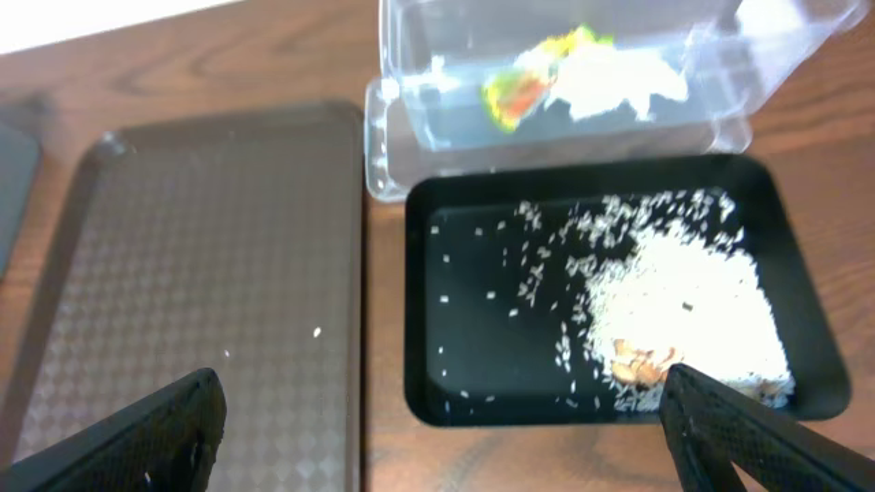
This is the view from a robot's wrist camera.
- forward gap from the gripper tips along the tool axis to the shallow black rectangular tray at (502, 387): 0.179 meters
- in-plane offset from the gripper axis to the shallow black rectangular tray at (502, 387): right: 0.049 meters, down: 0.158 meters
